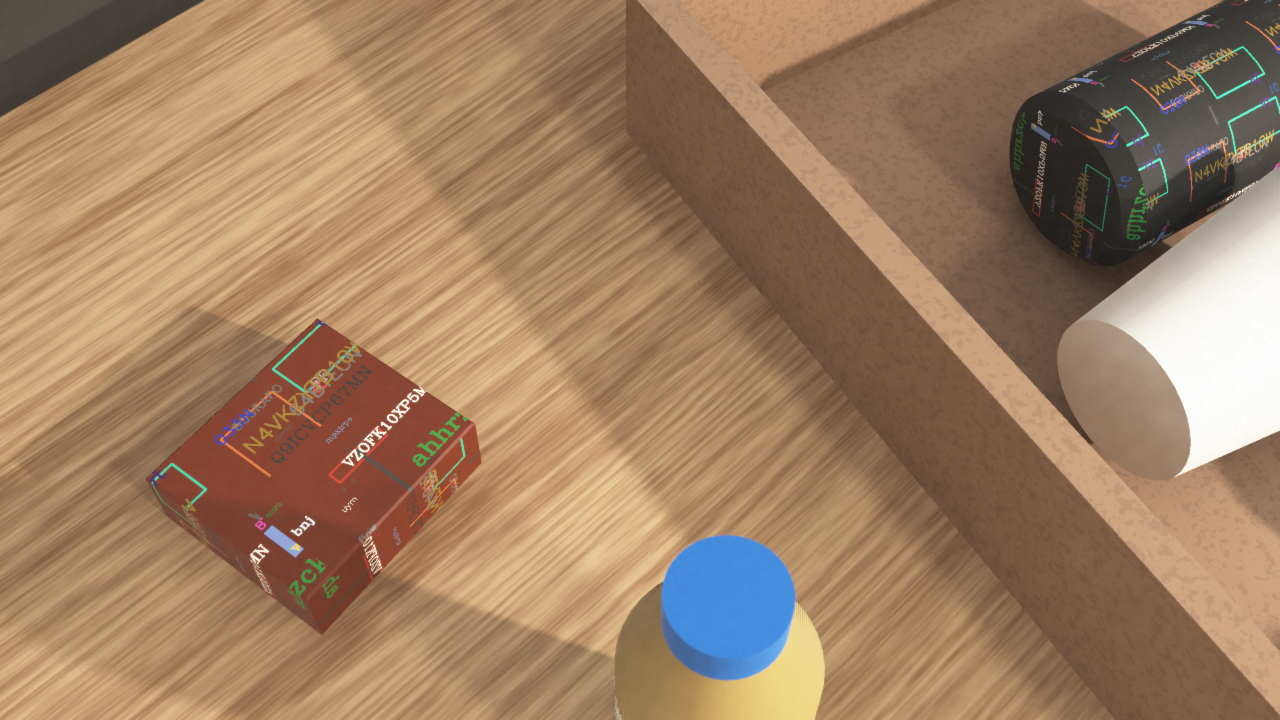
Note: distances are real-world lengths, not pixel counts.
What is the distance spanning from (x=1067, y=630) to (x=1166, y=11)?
0.303 metres

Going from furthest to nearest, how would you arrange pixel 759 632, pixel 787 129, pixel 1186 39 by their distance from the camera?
pixel 1186 39 > pixel 787 129 > pixel 759 632

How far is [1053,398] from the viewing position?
0.503 meters

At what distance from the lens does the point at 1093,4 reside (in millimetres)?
615

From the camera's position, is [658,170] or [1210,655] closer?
[1210,655]

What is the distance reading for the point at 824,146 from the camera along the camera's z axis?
56.9 centimetres

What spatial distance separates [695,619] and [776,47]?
311 mm

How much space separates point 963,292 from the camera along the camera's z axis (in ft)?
1.735

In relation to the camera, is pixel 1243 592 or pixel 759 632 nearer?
pixel 759 632

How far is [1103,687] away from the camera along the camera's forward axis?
0.439 meters

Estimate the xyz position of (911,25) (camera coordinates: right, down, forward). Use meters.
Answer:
(0.115, -0.142, 0.607)

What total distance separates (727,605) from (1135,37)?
390 mm

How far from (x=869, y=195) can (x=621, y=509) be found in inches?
6.51

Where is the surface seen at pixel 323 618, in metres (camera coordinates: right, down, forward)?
(-0.099, 0.081, 0.449)

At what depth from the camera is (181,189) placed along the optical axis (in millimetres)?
558

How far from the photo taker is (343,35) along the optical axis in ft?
1.988

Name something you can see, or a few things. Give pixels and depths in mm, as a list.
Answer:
- bottle (719, 641): 316 mm

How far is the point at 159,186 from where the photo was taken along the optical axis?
55.9 centimetres
